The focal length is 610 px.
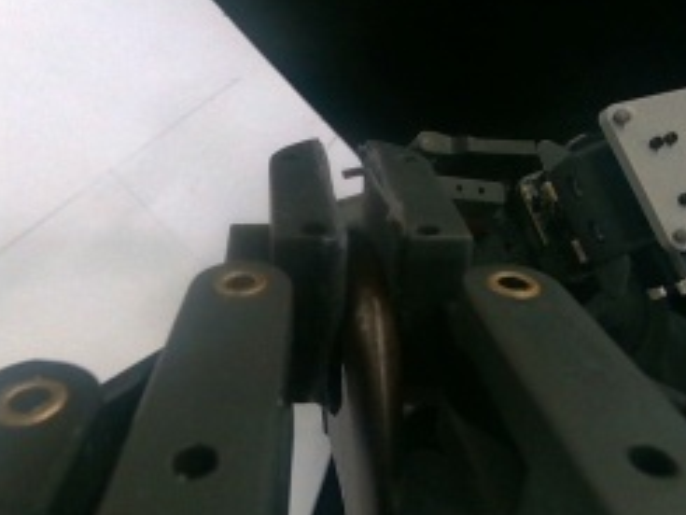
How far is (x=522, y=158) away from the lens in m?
0.27

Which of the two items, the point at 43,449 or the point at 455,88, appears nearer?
the point at 43,449

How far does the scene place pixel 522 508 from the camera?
65mm

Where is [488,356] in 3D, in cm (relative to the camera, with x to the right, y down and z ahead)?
(1.7, 1.2, 7.2)

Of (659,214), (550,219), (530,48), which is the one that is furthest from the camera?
(530,48)

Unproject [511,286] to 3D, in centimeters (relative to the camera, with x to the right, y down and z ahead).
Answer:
(2.3, 0.4, 8.4)

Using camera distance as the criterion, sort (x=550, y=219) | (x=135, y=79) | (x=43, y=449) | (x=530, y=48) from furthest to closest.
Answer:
(x=530, y=48) → (x=135, y=79) → (x=550, y=219) → (x=43, y=449)

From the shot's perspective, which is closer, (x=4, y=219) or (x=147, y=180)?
(x=4, y=219)

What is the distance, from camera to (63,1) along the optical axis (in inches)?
14.64

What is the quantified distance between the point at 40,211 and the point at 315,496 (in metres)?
0.20

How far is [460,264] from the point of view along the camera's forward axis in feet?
0.28

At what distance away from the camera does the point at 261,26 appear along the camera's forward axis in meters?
0.89

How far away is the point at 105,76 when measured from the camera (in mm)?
366

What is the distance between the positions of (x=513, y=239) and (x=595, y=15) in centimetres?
82.4

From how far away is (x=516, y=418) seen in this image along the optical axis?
65 millimetres

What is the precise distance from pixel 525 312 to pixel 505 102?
1.02m

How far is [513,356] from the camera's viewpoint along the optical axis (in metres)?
0.07

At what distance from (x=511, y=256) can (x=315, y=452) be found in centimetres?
15.8

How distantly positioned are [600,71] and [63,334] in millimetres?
954

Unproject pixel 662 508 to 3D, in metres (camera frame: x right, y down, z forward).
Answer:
(0.026, 0.020, 0.051)

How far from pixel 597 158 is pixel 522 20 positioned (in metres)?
0.81

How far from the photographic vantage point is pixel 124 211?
0.33 m

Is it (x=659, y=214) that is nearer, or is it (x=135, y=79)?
(x=659, y=214)
